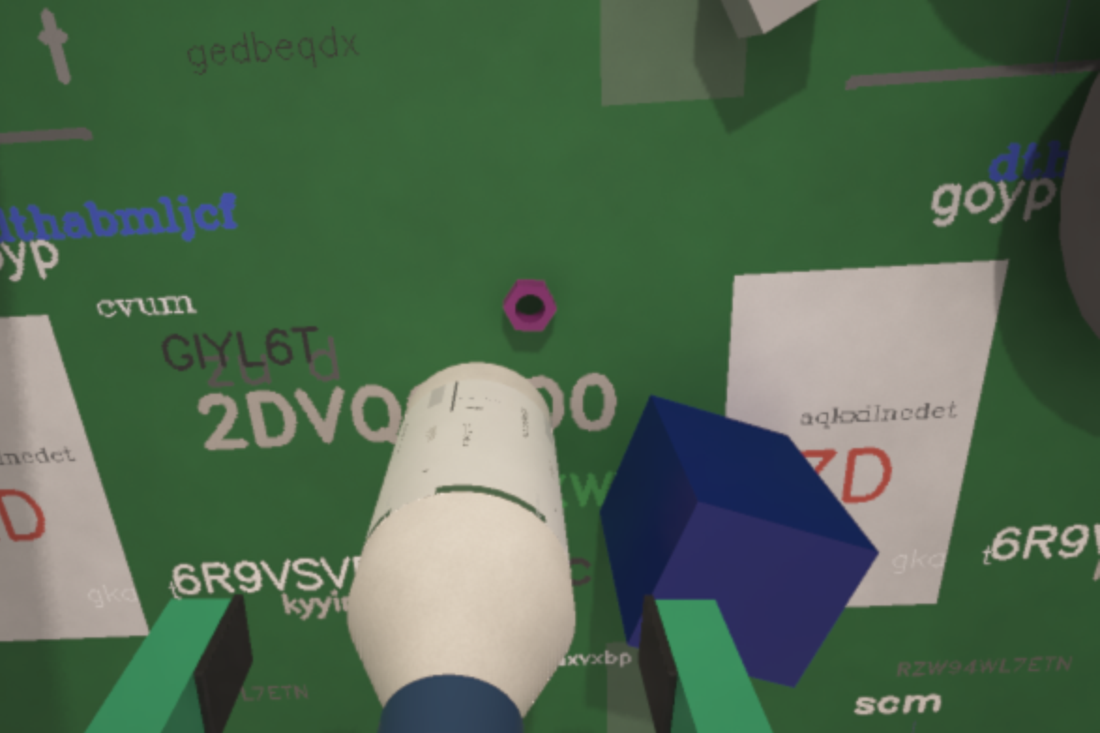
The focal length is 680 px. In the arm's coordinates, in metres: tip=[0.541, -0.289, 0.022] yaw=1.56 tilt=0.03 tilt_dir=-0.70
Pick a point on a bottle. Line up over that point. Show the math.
Bottle: pixel (463, 583)
Where the gripper would land: (447, 608)
Offset right in the picture ≈ 0.003 m
Offset up in the picture ≈ 0.003 m
Picture right, in the arm's axes = (cos(yaw), sin(yaw)) = (cos(1.56), sin(1.56)) = (0.011, 1.000)
Picture up, in the arm's axes = (-sin(yaw), cos(yaw)) = (-1.000, 0.011)
Move = offset right × picture right + offset up × picture up = 0.003 × (0.011, 1.000) + 0.003 × (-1.000, 0.011) = (-0.003, 0.003) m
New position = tip + move = (0.541, -0.289) + (-0.003, 0.003) = (0.538, -0.286) m
Length of the move = √((-0.003)² + 0.003²) = 0.004 m
Lined up before moving (within 0.02 m)? 0.004 < 0.02, so yes
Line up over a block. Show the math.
Block: pixel (731, 535)
Where the gripper would land: (447, 608)
Offset right in the picture ≈ 0.077 m
Offset up in the picture ≈ -0.014 m, after correcting for the viewing angle (in raw pixels, the point is above the landing spot)
Picture right, in the arm's axes = (cos(yaw), sin(yaw)) = (cos(1.56), sin(1.56)) = (0.011, 1.000)
Picture up, in the arm's axes = (-sin(yaw), cos(yaw)) = (-1.000, 0.011)
Move = offset right × picture right + offset up × picture up = 0.077 × (0.011, 1.000) + (-0.014) × (-1.000, 0.011) = (0.015, 0.077) m
New position = tip + move = (0.541, -0.289) + (0.015, 0.077) = (0.556, -0.212) m
Length of the move = √(0.015² + 0.077²) = 0.078 m
Lined up before moving (within 0.02 m)? 0.078 ≥ 0.02, so no
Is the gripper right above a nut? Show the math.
Nut: pixel (529, 319)
Where the gripper would land: (447, 608)
Offset right in the picture ≈ 0.020 m
Offset up in the picture ≈ 0.028 m
Picture right, in the arm's axes = (cos(yaw), sin(yaw)) = (cos(1.56), sin(1.56)) = (0.011, 1.000)
Picture up, in the arm's axes = (-sin(yaw), cos(yaw)) = (-1.000, 0.011)
Move = offset right × picture right + offset up × picture up = 0.020 × (0.011, 1.000) + 0.028 × (-1.000, 0.011) = (-0.028, 0.020) m
New position = tip + move = (0.541, -0.289) + (-0.028, 0.020) = (0.513, -0.269) m
Length of the move = √((-0.028)² + 0.020²) = 0.034 m
Lined up (within 0.02 m)? 0.034 ≥ 0.02, so no
